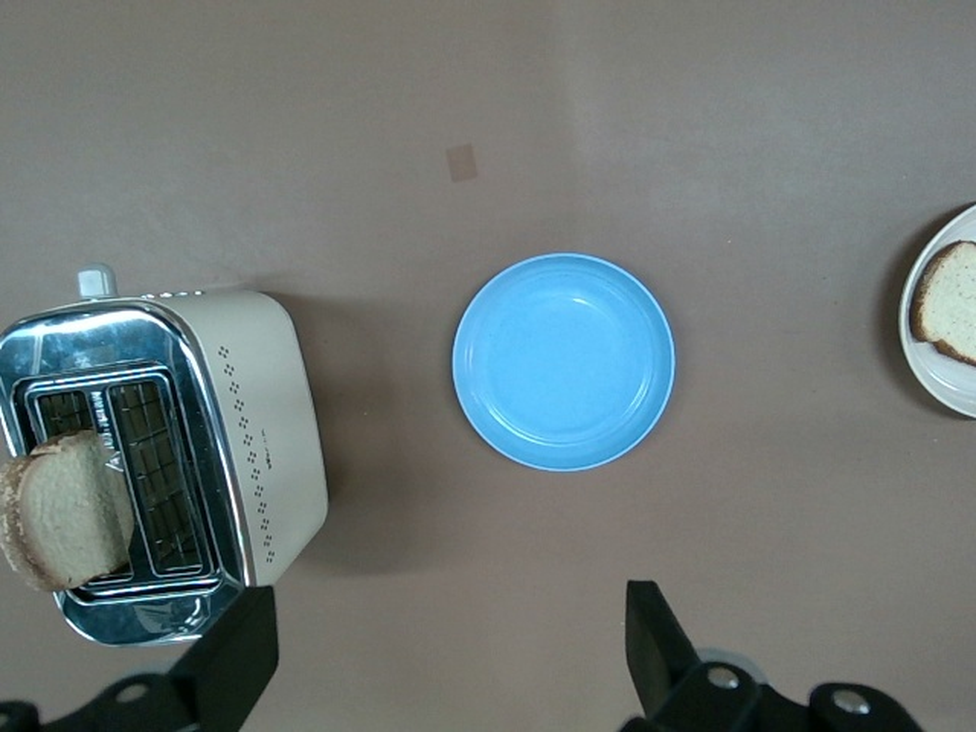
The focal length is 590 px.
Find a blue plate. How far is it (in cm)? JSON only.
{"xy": [565, 343], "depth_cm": 54.4}
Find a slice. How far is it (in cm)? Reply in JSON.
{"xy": [66, 507], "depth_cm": 39.0}
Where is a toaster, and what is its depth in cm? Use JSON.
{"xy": [188, 382], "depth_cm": 39.0}
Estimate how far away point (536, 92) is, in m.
0.516
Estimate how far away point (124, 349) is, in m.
0.387
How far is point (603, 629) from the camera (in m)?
0.601
